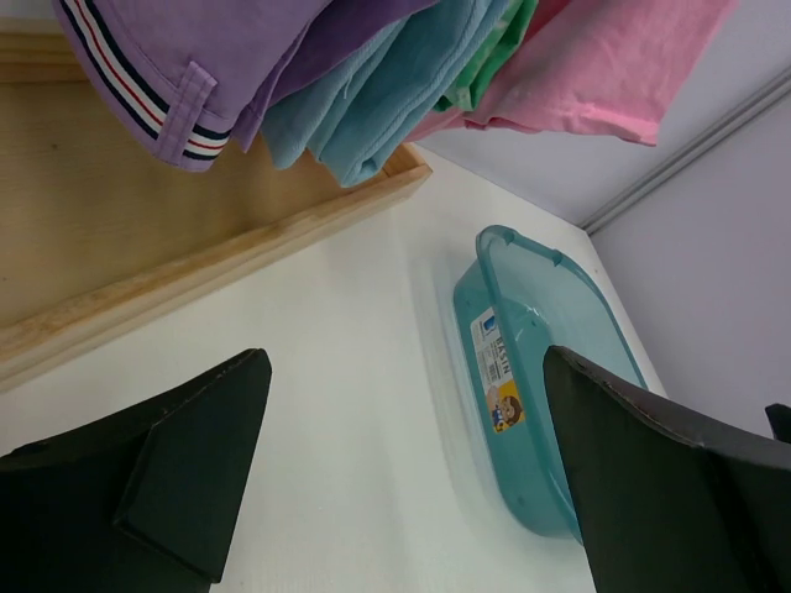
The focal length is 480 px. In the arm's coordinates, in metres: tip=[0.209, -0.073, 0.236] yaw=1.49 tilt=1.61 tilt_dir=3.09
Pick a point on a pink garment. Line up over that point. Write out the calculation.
Pink garment: pixel (602, 71)
Going straight down, the gripper lands at: (183, 537)
Gap right in the picture ≈ 0.090 m
Gap up in the picture ≈ 0.206 m
Picture right, in the arm's axes = (cos(yaw), sin(yaw)) = (cos(1.49), sin(1.49)) = (0.081, 0.997)
Picture up, in the arm's axes = (-sin(yaw), cos(yaw)) = (-0.997, 0.081)
Move = gap right * picture right + gap up * picture up = 0.090 * (0.081, 0.997) + 0.206 * (-0.997, 0.081) = (-0.198, 0.106) m
New position = tip + move = (0.209, -0.073) + (-0.198, 0.106) = (0.011, 0.033) m
Length of the move = sqrt((-0.198)^2 + 0.106^2) = 0.225 m
Lined up to begin with (within 0.02 m)? 0.225 >= 0.02, so no
